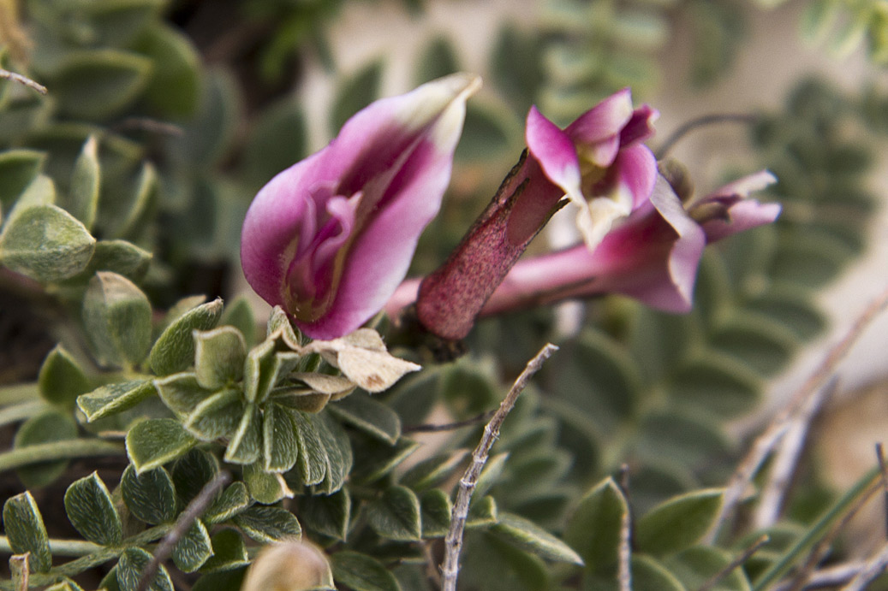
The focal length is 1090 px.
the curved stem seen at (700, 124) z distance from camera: 9.6 centimetres.
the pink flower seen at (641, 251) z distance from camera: 8.8 centimetres.
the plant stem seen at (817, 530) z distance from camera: 8.7 centimetres.
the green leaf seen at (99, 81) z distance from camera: 10.6 centimetres.
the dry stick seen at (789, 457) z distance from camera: 10.6 centimetres.
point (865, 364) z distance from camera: 14.4 centimetres.
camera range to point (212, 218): 11.7 centimetres.
